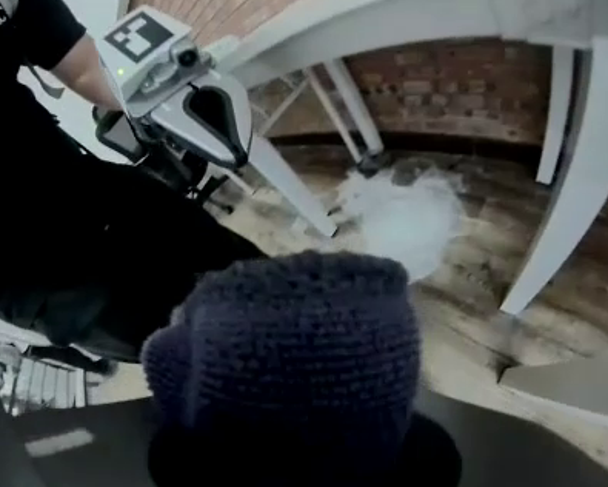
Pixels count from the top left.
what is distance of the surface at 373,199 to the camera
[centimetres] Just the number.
91
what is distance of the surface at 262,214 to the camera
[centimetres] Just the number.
145
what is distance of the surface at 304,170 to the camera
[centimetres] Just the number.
143
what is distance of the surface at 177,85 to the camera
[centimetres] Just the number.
19
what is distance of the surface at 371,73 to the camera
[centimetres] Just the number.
78
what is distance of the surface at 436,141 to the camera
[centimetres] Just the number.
88
